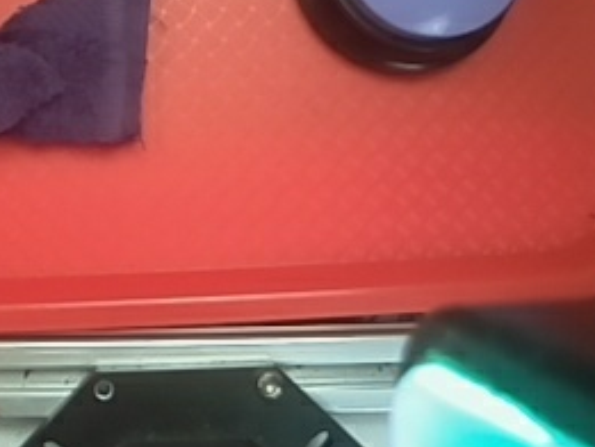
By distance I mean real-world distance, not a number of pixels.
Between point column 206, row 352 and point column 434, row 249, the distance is 10.0 cm.
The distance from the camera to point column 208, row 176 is 29.4 cm.
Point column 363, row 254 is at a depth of 31.0 cm.
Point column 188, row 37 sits 29.1 cm from the camera.
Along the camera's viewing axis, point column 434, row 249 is 31.7 cm out.
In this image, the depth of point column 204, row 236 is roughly 29.5 cm.
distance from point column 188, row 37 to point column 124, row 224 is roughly 7.8 cm
